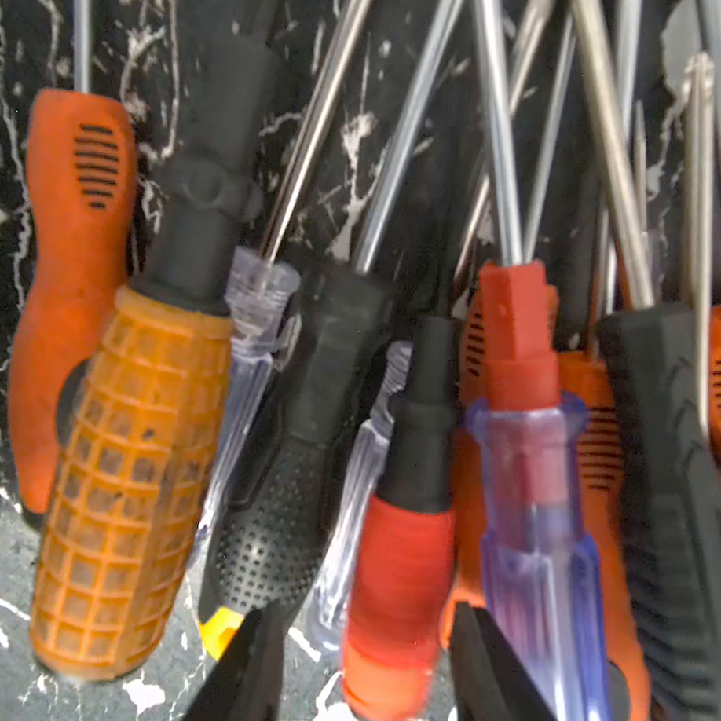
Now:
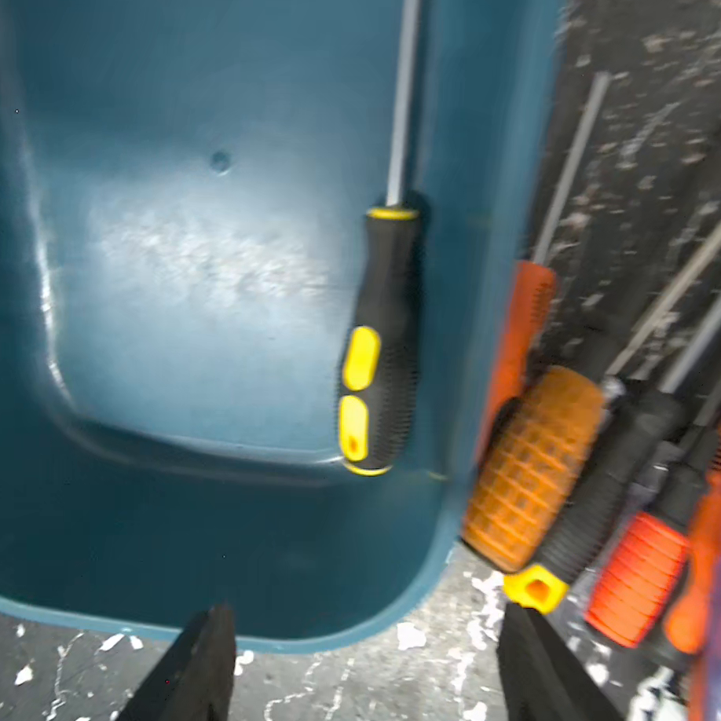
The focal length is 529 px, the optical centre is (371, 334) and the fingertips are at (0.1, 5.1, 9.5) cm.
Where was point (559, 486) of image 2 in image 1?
[149, 517]
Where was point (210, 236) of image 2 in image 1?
out of view
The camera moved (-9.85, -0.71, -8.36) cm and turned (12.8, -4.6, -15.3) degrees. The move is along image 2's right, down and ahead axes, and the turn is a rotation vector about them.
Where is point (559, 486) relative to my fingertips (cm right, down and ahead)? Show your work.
In image 1: (149, 517)
Lens distortion: small
With the camera's turn undone = (149, 517) rotated by (-12.8, 4.6, 15.3) degrees = (120, 585)
Parallax in x = 120 - 559 = -439 px
Pixels from centre = 120 - 371 = -251 px
Depth = (focal length * move right - pixels from centre * move ahead) / parallax = (529 * (-9.85) - (-251) * (-8.36)) / (-439) = (-5210.65 - 2098.36) / (-439) = -7309.01 / (-439) = 16.6 cm
Right of the camera ≈ 6.0 cm
Down from the camera ≈ 4.5 cm
Offset = (right, down, depth) - fingertips = (6.0, 4.5, 16.6) - (0.1, 5.1, 9.5) = (5.9, -0.6, 7.1) cm
Between the fingers? no
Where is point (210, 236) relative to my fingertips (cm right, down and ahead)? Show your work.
In image 1: out of view, so can't triangulate
Estimated depth ≈ 19.3 cm
Right of the camera ≈ -5.9 cm
Down from the camera ≈ -3.3 cm
Offset = (right, down, depth) - fingertips = (-5.9, -3.3, 19.3) - (0.1, 5.1, 9.5) = (-6.0, -8.4, 9.8) cm
Between the fingers? no
